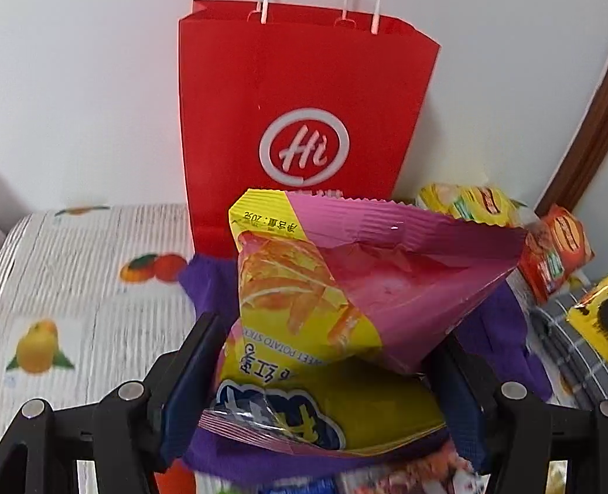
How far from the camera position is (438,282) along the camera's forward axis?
0.09m

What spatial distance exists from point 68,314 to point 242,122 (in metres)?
0.27

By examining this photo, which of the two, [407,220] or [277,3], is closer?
[407,220]

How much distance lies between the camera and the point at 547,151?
0.55m

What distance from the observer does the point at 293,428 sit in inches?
3.22

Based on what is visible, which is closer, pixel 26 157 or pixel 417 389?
pixel 417 389

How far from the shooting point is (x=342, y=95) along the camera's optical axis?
286mm

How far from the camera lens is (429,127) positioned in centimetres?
47.0

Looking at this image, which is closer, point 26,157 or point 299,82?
point 299,82

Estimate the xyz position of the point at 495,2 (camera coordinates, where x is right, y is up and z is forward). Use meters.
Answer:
(0.242, 0.308, 0.331)

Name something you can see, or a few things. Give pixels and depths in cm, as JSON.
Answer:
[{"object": "red paper bag", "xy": [298, 125], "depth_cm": 30.1}]

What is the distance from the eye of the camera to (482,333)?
373mm

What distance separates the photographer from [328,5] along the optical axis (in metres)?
0.32

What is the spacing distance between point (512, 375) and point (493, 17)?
434mm

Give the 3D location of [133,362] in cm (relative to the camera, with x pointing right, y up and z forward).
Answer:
(-16.3, -11.2, 30.7)

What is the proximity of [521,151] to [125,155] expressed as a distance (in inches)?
24.75

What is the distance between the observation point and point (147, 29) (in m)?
0.30

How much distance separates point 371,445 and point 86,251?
421 mm
